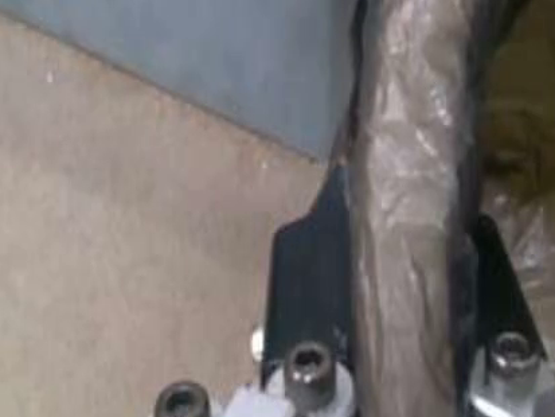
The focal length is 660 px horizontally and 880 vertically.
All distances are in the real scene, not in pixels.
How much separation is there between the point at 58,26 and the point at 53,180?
0.14m

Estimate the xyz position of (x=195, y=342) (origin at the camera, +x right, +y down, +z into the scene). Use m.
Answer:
(-0.061, 0.076, 0.510)

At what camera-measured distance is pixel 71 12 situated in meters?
0.64

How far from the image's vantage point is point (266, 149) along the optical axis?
1.993ft

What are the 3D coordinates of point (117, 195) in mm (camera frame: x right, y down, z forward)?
(-138, -8, 585)

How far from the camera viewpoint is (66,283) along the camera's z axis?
54.1cm

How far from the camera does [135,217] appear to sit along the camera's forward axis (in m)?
0.57

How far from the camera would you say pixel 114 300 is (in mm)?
531

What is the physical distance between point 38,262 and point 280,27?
243 millimetres

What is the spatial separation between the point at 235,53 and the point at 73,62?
20.3cm

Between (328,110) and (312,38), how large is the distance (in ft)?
0.20

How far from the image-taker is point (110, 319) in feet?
1.71

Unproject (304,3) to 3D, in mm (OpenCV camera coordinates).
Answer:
(21, -113, 483)

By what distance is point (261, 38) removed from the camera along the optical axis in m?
0.53

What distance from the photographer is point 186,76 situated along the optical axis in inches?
24.11

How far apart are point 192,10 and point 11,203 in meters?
0.20

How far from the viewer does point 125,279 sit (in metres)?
0.54

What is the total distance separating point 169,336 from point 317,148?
0.585 feet
